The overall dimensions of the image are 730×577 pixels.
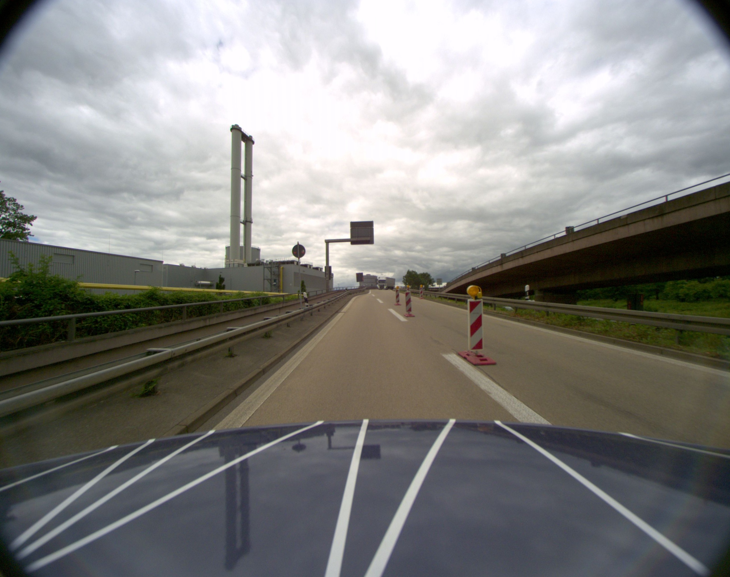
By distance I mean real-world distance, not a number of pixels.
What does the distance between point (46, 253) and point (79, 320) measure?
43384 mm

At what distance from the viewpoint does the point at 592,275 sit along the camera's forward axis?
63.2 ft

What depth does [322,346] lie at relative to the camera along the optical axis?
25.0 feet

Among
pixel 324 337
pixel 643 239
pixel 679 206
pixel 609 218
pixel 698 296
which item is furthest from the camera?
pixel 698 296

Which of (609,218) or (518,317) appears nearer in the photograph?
(518,317)

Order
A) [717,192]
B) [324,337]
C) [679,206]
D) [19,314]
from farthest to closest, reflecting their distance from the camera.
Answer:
1. [679,206]
2. [717,192]
3. [324,337]
4. [19,314]

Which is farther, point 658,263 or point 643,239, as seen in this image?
point 658,263

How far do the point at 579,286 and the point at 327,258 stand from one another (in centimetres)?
2394

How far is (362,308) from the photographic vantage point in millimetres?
19170

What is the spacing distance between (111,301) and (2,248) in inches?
1645

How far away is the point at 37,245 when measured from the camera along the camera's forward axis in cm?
3232

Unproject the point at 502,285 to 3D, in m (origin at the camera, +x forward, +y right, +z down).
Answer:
(32.17, 17.06, -0.71)

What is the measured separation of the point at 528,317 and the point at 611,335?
3.82m

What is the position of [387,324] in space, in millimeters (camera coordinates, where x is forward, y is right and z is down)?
(11670, 961, 1488)

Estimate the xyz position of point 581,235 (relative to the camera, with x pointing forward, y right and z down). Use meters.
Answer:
(15.76, 13.22, -3.46)

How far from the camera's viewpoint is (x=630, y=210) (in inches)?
523

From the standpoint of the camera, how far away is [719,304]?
134 feet

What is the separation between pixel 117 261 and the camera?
132ft

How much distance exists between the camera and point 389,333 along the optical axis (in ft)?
30.9

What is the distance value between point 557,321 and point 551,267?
1448 cm

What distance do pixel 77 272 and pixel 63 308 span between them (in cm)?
4436

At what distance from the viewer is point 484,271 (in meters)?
27.6
